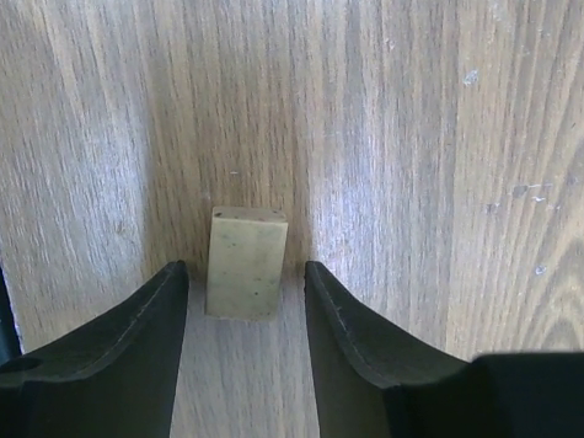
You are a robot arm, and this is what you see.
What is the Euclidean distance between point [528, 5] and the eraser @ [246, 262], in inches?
I'd say 4.3 inches.
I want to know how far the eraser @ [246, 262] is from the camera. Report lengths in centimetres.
Looks like 13.9 centimetres.
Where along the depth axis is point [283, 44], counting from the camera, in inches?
About 5.2 inches from the camera.
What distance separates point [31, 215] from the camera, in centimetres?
The depth is 14.0 centimetres.
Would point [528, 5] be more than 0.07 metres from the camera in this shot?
Yes
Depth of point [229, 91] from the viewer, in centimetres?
13.5 centimetres, roughly.
